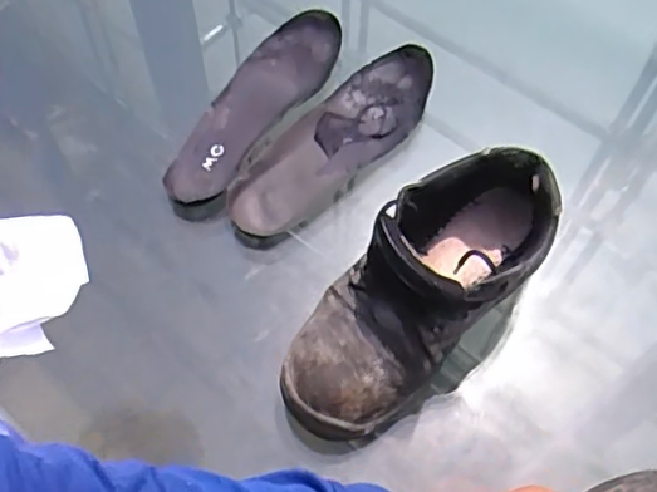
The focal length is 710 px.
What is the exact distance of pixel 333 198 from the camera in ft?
2.179

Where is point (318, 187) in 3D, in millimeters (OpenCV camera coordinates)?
(-9, -55, 666)

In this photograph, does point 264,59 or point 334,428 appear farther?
point 264,59

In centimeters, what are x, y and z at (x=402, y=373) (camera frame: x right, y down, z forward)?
(5.3, 9.2, 51.1)

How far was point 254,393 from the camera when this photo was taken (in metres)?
0.567

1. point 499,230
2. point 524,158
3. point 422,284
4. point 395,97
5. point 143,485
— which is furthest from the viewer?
point 395,97

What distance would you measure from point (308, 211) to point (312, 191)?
0.020m

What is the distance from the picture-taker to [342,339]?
521mm

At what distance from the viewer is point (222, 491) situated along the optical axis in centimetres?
32.4

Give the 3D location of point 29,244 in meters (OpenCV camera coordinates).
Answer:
(-0.165, -0.001, 0.388)

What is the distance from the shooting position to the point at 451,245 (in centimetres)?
60.7

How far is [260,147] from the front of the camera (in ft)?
2.215

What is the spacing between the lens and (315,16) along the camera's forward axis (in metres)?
0.743

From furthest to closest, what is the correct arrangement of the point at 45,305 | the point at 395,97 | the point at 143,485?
1. the point at 395,97
2. the point at 45,305
3. the point at 143,485

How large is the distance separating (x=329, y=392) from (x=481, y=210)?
22.1 centimetres

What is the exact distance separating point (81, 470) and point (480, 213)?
421 millimetres

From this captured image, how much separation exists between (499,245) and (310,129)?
21.0 centimetres

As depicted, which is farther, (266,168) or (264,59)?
(264,59)

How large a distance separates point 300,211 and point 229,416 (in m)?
0.200

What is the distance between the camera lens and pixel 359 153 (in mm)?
675

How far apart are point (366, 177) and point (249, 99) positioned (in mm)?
147

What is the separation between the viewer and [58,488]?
27.8cm

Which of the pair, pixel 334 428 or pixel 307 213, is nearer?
pixel 334 428
